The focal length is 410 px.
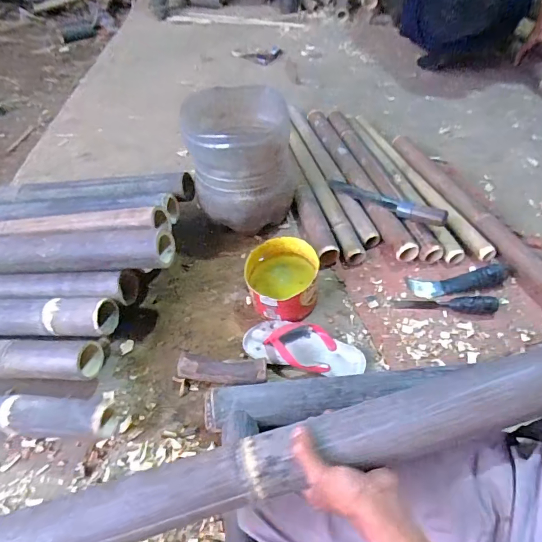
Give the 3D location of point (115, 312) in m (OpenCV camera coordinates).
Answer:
(-0.285, 0.076, 0.756)

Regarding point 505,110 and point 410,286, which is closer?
point 410,286

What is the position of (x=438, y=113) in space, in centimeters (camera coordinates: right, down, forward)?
(50.3, -47.2, 120.5)

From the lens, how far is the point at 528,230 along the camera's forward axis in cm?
88.7

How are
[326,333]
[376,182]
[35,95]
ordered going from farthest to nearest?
[35,95], [376,182], [326,333]

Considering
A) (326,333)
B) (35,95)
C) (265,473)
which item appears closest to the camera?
(265,473)

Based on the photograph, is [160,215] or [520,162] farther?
[520,162]

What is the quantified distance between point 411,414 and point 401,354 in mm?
376

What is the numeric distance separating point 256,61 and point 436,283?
1.140 meters

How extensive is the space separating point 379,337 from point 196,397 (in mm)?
364

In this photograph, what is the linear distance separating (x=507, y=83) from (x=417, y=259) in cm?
78.1

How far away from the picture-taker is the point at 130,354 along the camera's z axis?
0.803 meters

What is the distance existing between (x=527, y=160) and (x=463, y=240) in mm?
377

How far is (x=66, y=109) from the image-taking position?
1445 mm

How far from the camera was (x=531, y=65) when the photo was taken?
1.209m

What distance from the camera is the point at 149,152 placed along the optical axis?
129.4 cm

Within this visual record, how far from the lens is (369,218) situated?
36.26 inches

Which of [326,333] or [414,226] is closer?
[326,333]

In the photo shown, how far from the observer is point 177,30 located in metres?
1.870

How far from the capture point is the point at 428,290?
823mm

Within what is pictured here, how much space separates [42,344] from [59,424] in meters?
0.165

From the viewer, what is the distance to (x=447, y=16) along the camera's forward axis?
3.779ft

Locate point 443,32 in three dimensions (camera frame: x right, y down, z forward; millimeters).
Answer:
(517, -709, 1202)
